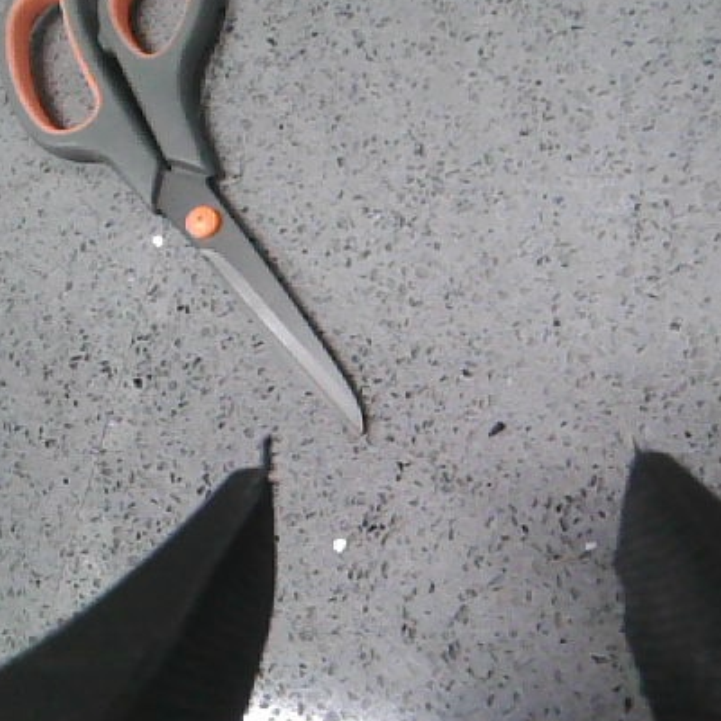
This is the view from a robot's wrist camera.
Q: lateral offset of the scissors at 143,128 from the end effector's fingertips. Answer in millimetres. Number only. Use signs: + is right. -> -95
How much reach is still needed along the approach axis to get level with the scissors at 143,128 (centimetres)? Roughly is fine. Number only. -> 18
